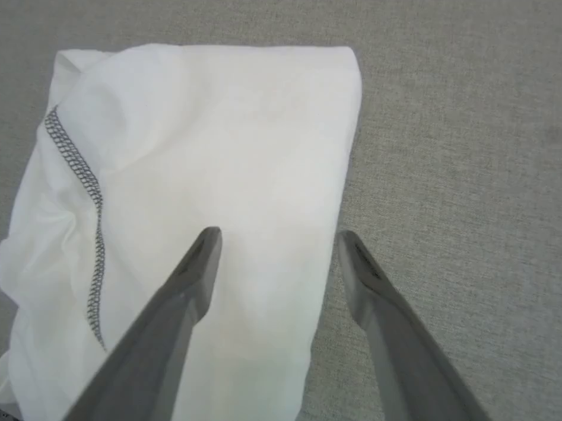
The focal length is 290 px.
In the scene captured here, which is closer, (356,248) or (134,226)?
(356,248)

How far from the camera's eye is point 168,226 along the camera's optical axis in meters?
0.132

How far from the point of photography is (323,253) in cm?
13.2

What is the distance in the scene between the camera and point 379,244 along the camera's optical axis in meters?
0.151

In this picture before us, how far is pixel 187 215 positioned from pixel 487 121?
16.5 cm

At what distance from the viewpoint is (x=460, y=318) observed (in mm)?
141

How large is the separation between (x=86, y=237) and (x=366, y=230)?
0.143m

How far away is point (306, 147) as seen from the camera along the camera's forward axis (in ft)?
0.449

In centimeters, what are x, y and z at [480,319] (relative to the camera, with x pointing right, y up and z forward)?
(9.5, -5.2, 14.0)

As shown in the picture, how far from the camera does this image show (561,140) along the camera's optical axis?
0.509 feet

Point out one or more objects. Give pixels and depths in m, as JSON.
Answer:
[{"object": "garment", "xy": [196, 193], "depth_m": 0.134}]

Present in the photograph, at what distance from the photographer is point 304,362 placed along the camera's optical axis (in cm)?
12.8

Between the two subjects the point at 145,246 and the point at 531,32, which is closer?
the point at 145,246

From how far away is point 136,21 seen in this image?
20.3cm

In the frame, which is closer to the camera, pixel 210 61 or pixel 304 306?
pixel 304 306

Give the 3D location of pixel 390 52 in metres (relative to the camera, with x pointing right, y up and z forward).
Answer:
(0.065, 0.095, 0.176)

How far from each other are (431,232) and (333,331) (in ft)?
0.231

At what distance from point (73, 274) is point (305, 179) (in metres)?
0.122
